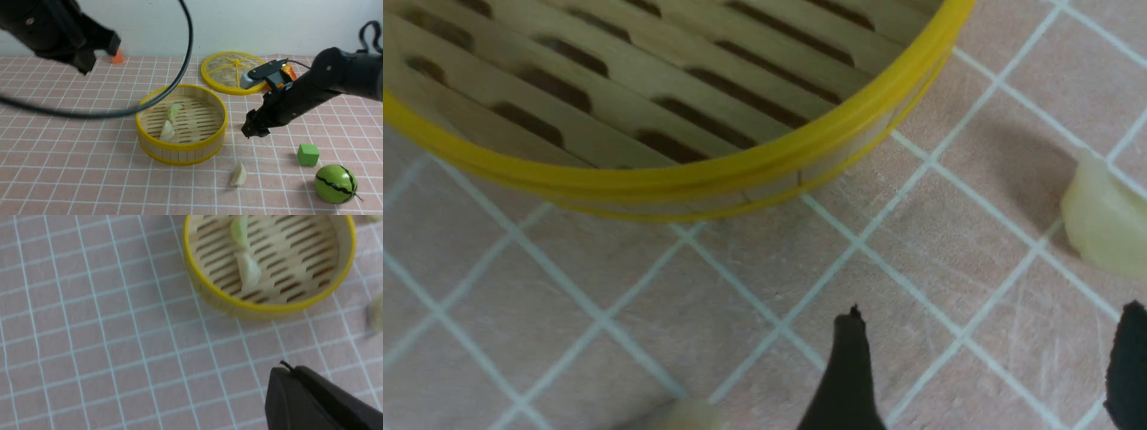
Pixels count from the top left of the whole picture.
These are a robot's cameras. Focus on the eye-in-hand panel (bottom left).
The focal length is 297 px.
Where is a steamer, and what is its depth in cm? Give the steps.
Pixel: (270, 306)
Endpoints: (183, 256), (354, 256)
Size in pixels = 354 - 183 = 171 px
Physical size: about 21.2 cm
Depth = focal length * physical size / size in pixels = 297 * 21.2 / 171 = 36.8 cm
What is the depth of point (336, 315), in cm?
42.6
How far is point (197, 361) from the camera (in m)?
0.418
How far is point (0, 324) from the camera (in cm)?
44.1
